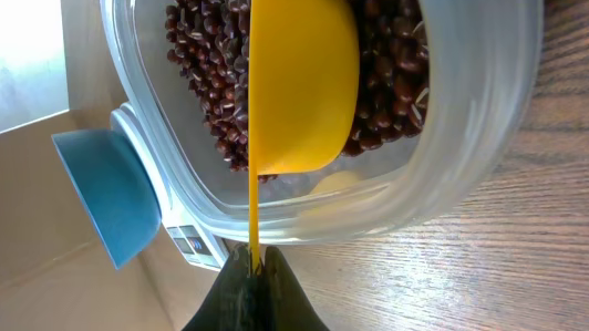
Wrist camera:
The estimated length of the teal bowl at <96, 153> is 5.6 in.
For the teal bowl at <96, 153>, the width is 2.6 in.
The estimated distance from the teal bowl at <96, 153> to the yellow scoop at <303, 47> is 12.9 in.
